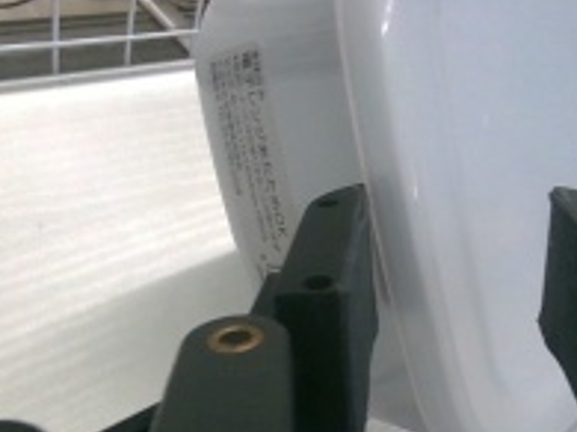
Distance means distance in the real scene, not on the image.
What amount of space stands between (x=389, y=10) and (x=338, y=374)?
0.07 metres

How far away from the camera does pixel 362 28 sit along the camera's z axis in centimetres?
11.6

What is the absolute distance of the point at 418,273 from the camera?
12.1 centimetres

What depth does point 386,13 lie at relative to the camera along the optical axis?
0.374ft

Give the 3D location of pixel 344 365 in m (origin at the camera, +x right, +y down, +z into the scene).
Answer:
(0.007, 0.019, 0.082)

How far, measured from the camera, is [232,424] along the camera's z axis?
2.48 inches

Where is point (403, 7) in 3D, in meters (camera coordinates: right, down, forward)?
(0.021, -0.037, 0.116)

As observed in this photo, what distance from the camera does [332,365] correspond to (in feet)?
0.27

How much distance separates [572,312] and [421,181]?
4.0 centimetres

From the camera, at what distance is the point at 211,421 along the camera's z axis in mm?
64

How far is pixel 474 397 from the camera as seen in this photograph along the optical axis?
5.04 inches

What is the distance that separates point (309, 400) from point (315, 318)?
0.01 m

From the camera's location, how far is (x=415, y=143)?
0.12 metres

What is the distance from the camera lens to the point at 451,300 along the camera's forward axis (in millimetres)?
123

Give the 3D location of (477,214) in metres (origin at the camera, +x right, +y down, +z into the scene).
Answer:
(0.041, 0.000, 0.134)
